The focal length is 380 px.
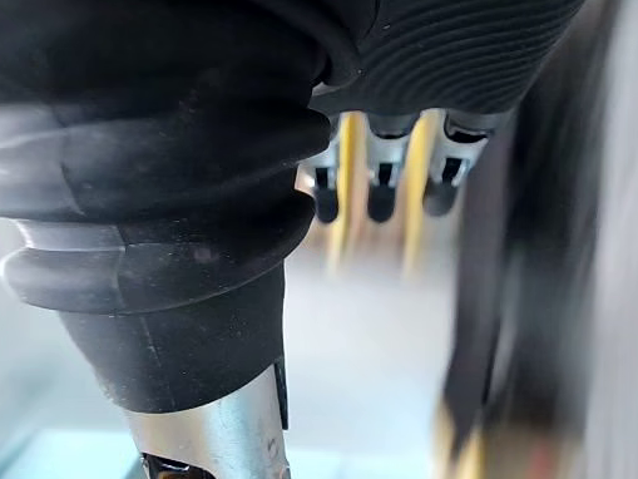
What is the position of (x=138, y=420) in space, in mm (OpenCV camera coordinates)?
(-37, 37, 77)

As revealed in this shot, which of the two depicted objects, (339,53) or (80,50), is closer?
(80,50)

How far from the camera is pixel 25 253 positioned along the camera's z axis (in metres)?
0.063

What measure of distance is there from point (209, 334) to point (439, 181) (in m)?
0.122

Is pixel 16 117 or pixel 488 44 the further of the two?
pixel 488 44

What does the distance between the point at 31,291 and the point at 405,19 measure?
76mm

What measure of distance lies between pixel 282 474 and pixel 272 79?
3.62 inches

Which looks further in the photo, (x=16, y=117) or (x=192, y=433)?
(x=192, y=433)

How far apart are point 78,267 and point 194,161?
2.6cm

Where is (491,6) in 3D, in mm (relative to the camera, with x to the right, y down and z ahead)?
(29, -38, 64)

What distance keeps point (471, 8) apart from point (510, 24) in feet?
0.033

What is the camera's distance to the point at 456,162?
0.144 metres

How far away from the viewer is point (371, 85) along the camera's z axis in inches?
3.32

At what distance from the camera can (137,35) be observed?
1.78 inches

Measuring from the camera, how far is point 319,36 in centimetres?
6.0

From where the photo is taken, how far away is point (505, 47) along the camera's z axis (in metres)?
0.074

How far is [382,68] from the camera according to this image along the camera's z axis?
7.8cm

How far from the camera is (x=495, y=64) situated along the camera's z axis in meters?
0.078

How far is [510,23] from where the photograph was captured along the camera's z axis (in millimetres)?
68

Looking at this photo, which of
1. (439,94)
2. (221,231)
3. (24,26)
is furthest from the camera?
(439,94)

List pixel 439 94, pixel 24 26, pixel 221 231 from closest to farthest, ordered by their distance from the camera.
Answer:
pixel 24 26
pixel 221 231
pixel 439 94

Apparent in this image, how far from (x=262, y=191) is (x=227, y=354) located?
0.033 m

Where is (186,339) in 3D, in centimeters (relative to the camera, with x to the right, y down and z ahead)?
(-2.4, 1.8, 7.0)
